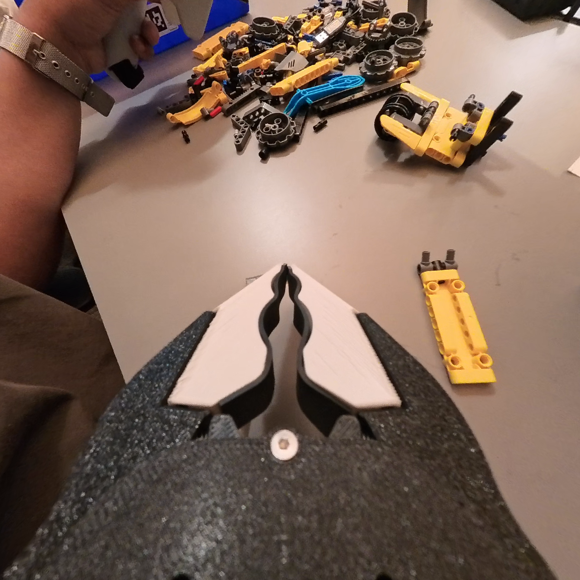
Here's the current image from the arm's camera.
**What is the depth value of the spot at pixel (419,317)? Answer in a sentence.**
Its depth is about 163 millimeters.

**Can you tell how far the spot at pixel (497,384) is from the camera? Tell me briefly.**
143 millimeters or so.

**the depth at the spot at pixel (123,307)? Answer in a sentence.**
It's roughly 189 millimeters from the lens.

**Need depth of the spot at pixel (555,7) from the camera. Answer in a sentence.**
I'd estimate 286 millimeters.

**What's the distance to the spot at pixel (522,419) from the camera position? Answer in a sentence.**
The depth is 135 millimeters.

**Estimate how far the spot at pixel (123,307) lies from the spot at pixel (495,45) in the physical scene. Answer in a sentence.**
It's about 476 millimeters.

**What depth does the camera see the spot at pixel (495,45) at? Tell me briefly.**
Approximately 278 millimeters.

